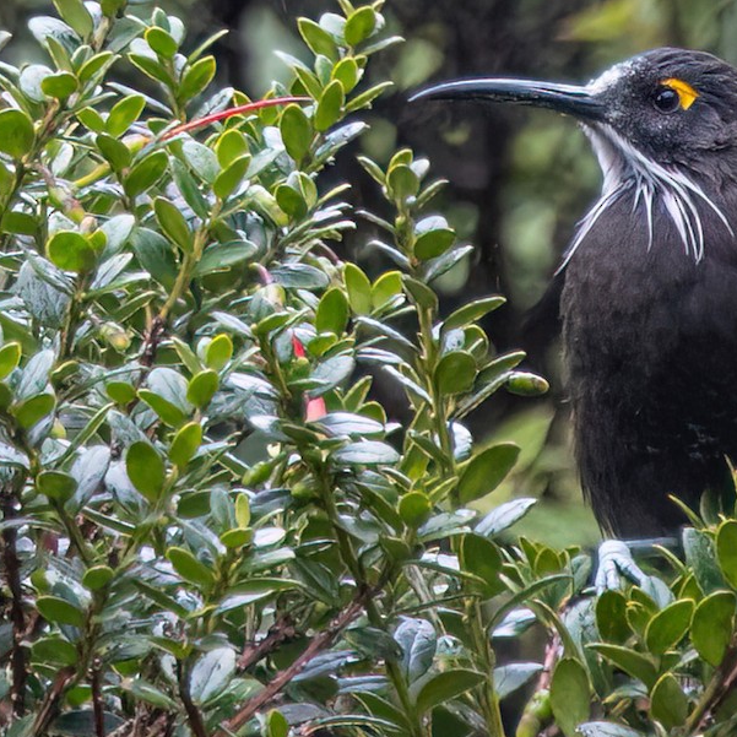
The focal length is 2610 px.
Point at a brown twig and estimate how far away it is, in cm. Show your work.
Position in the image: (12, 597)
Edge pixels: (4, 488), (22, 715)
Apparent size = √((22 − 4)² + (715 − 488)²) = 228 px
True size ≈ 4.7 cm
Distance = focal length × true size / apparent size = 2610 × 4.7 / 228 = 53.8 cm
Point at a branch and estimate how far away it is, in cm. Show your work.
Position in the image: (302, 660)
Edge pixels: (226, 729), (373, 589)
Apparent size = √((373 − 226)² + (729 − 589)²) = 203 px
True size ≈ 4.3 cm
Distance = focal length × true size / apparent size = 2610 × 4.3 / 203 = 55.3 cm
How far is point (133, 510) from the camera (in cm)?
53.3
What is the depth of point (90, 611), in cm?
53.2
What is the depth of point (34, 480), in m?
0.53
